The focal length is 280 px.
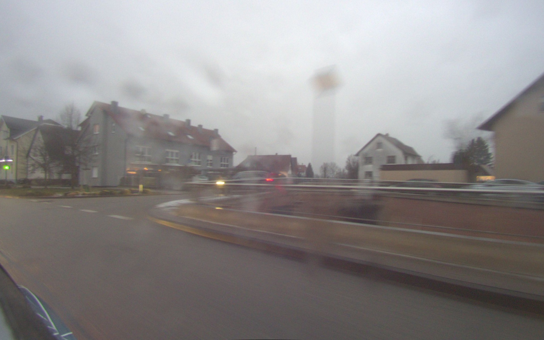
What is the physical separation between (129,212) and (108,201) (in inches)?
247

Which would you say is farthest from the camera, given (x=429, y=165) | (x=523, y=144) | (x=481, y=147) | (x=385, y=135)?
(x=385, y=135)

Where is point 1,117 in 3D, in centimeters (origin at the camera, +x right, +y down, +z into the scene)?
(-5251, -992, 5567)

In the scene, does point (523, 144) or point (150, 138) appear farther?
point (150, 138)

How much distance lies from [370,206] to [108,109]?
40.6 metres

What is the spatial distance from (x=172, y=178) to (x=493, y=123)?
105ft

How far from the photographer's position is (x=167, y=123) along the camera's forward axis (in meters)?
44.4

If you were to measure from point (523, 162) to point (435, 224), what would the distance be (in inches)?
723

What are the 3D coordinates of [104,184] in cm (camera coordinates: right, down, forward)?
(-2134, 193, 3706)

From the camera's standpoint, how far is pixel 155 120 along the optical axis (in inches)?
1707

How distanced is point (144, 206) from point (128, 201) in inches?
156

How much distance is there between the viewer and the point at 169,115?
4474 centimetres

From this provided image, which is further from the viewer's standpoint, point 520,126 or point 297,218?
point 520,126

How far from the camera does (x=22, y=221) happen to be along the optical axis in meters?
9.03

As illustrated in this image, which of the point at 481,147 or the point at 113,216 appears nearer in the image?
the point at 113,216

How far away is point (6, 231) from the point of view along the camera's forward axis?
24.3 feet

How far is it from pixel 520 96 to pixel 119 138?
140 ft

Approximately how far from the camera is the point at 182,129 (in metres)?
46.1

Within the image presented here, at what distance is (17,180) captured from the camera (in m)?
53.2

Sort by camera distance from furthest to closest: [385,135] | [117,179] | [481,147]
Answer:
1. [385,135]
2. [117,179]
3. [481,147]

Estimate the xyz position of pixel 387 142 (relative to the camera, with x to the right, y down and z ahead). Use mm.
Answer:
(22104, -4803, 52100)

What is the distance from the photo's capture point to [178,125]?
46736 mm

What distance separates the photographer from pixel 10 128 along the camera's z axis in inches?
2156
